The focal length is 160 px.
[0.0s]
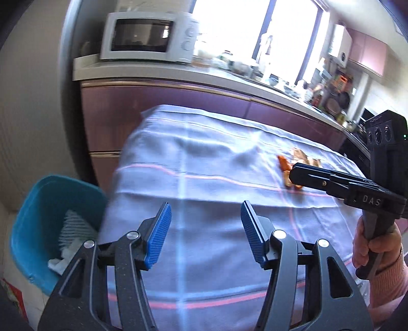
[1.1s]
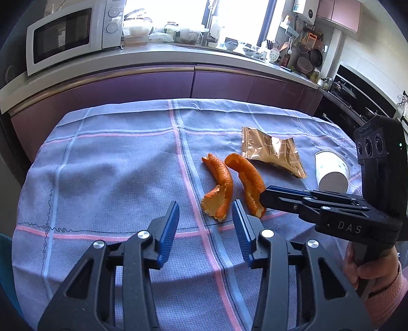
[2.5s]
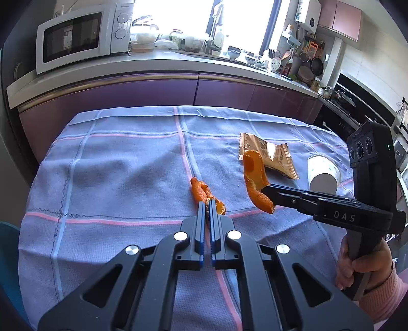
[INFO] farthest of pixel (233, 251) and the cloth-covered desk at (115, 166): the cloth-covered desk at (115, 166)
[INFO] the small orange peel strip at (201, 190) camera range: 17.3cm
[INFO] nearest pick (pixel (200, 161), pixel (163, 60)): pixel (200, 161)
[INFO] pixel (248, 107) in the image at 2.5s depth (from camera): 79.8cm
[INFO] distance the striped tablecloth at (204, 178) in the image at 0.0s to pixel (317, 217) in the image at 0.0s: 20.7cm
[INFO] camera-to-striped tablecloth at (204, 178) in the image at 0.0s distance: 21.3cm
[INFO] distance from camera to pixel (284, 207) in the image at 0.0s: 20.9cm
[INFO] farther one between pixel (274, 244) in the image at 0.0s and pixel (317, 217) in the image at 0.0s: pixel (317, 217) in the image at 0.0s
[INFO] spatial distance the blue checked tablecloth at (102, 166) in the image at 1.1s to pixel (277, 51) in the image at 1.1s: 178.7cm
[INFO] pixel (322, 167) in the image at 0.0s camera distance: 36.9cm
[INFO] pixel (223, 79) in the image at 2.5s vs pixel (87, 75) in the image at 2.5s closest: pixel (87, 75) in the image at 2.5s
